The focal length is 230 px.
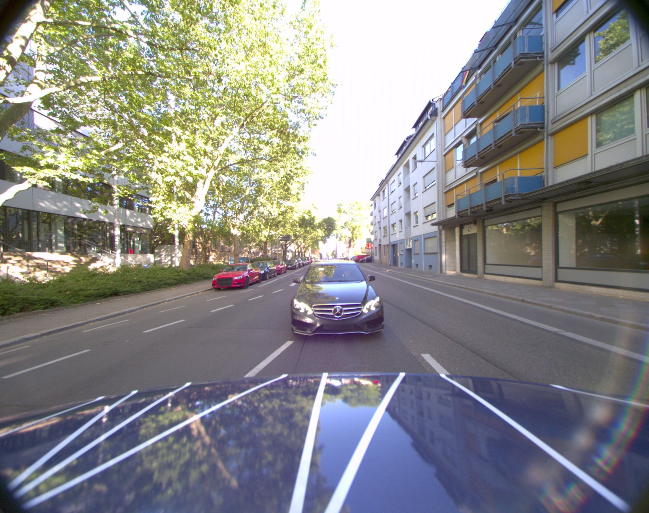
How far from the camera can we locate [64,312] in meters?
7.40

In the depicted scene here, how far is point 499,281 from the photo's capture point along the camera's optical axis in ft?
38.5

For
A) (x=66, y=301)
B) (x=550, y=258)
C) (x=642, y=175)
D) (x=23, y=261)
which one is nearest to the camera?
(x=642, y=175)

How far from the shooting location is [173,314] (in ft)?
24.9

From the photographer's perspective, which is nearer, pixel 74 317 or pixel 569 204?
pixel 74 317

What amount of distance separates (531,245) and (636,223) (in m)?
5.87

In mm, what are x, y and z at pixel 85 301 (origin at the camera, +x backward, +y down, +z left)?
(-8209, 1544, 8654)

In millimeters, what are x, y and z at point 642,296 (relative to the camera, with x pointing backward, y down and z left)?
(-6403, 1055, -8911)

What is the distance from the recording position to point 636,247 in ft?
41.7

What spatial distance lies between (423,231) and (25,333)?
2264cm

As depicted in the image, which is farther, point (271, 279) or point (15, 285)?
point (271, 279)

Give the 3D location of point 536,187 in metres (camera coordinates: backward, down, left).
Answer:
(-9.01, -2.81, -8.35)

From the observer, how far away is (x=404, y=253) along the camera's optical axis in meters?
26.3

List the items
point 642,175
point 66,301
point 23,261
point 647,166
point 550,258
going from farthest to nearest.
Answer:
point 23,261 > point 550,258 > point 66,301 > point 642,175 > point 647,166

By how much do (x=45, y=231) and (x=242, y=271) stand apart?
1902 centimetres

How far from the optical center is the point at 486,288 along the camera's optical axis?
34.0 ft

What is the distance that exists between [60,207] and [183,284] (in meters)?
14.8

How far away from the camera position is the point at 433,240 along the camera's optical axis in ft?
62.5

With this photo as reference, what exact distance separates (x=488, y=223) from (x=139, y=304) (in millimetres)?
17141

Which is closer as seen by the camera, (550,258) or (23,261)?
(550,258)

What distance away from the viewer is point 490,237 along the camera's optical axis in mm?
12768

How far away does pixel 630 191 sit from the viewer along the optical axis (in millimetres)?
6568

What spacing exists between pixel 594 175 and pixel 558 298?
4200 millimetres
